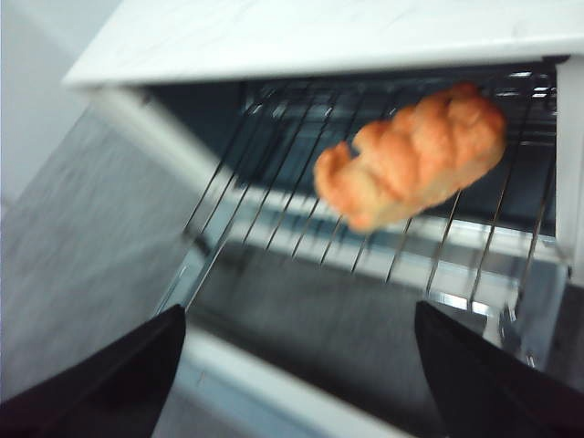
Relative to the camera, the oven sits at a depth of 0.344 m.
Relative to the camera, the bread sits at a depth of 0.209 m.
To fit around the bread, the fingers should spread 0.054 m.
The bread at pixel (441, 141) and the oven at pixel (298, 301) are 0.187 m apart.
